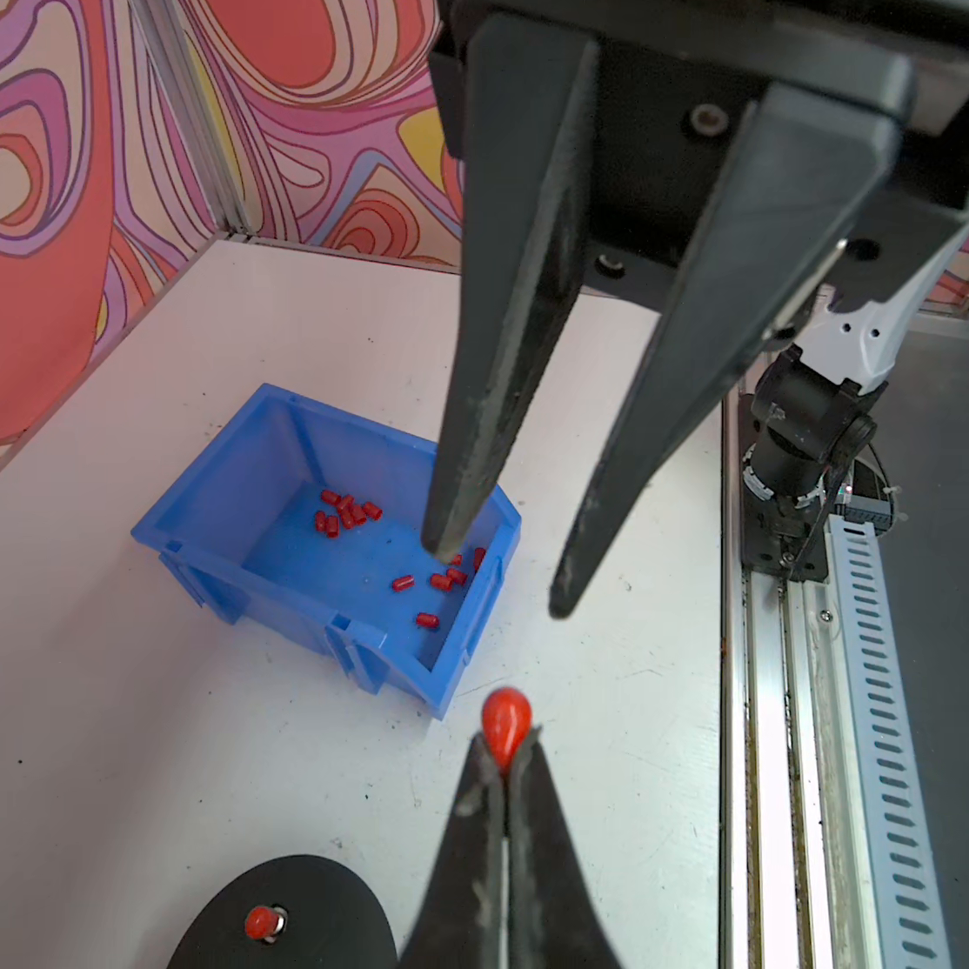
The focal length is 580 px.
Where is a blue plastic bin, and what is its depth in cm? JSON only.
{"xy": [237, 540], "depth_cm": 50.3}
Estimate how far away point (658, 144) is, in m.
0.105
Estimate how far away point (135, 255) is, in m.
0.755
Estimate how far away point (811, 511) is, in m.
0.532
